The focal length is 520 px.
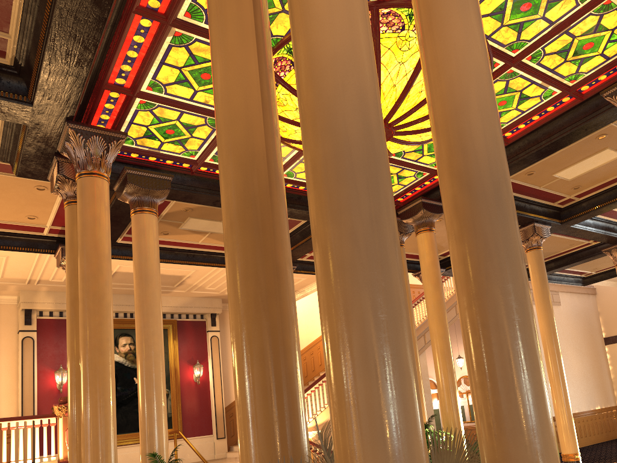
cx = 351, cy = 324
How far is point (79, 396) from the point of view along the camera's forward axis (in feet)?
20.7

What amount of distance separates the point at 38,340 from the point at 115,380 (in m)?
2.11

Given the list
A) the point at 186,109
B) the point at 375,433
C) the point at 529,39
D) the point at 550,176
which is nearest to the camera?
the point at 375,433

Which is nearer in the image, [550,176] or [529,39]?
[529,39]

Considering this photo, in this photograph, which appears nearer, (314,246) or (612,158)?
(314,246)

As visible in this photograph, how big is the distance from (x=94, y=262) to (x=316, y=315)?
1308 cm

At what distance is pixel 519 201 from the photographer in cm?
1078

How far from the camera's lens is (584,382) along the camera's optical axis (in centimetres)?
2159

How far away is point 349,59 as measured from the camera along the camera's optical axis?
209 centimetres

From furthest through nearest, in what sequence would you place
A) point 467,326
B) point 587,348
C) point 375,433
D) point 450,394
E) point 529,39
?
point 587,348
point 450,394
point 529,39
point 467,326
point 375,433

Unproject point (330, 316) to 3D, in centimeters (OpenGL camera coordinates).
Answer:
(-7, 3, -195)

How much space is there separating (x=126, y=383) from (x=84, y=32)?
11124mm

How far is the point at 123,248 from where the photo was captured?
1057cm

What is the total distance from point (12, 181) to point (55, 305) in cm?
644

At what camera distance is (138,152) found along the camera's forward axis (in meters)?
7.24

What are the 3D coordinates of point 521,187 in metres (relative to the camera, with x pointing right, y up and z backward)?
(3.32, 2.69, -10.24)

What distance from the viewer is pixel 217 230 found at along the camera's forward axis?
10480 millimetres

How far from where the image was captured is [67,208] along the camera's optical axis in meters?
6.77

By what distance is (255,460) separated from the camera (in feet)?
8.08

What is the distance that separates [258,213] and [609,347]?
23716 millimetres

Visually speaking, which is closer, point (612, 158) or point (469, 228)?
point (469, 228)

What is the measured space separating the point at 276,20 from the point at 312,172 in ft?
13.4

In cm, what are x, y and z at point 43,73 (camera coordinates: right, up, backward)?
(-307, 248, -519)
